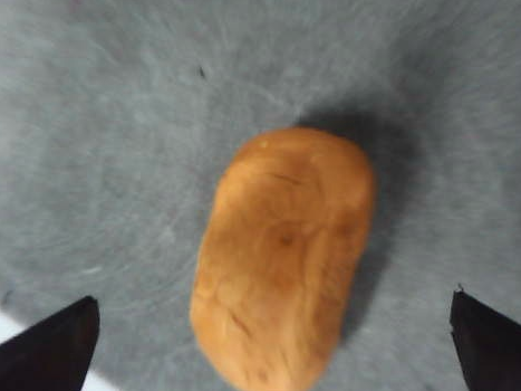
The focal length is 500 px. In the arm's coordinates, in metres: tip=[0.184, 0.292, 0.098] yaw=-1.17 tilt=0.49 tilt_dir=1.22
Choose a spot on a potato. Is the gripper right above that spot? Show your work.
Potato: pixel (282, 260)
Where the gripper would land: (304, 292)
Error right in the picture: about -0.006 m
Error up in the picture: about 0.008 m
Picture right, in the arm's axes = (cos(yaw), sin(yaw)) = (cos(-1.17), sin(-1.17)) = (0.390, -0.921)
Picture up, in the arm's axes = (-sin(yaw), cos(yaw)) = (0.921, 0.390)
Move = error right * picture right + error up * picture up = -0.006 * (0.390, -0.921) + 0.008 * (0.921, 0.390) = (0.005, 0.009) m
Goal = tip + move = (0.184, 0.292) + (0.005, 0.009) = (0.189, 0.301) m
Length of the move = sqrt(0.005^2 + 0.009^2) = 0.010 m
Lined up (within 0.02 m)? 0.010 < 0.02, so yes
